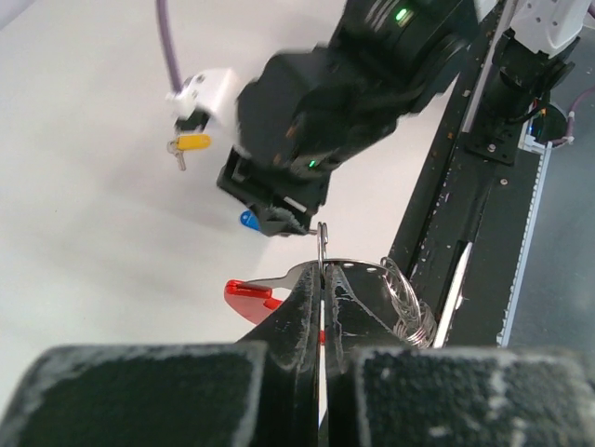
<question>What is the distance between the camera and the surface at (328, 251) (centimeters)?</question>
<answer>~50 cm.</answer>
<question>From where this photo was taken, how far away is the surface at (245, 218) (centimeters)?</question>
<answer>~51 cm.</answer>
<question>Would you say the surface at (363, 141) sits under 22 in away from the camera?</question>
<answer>Yes.</answer>
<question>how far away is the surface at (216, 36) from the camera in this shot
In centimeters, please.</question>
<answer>~66 cm.</answer>
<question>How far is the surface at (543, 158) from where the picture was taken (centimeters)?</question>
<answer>~54 cm.</answer>
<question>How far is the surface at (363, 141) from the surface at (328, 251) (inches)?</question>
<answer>~9 in.</answer>
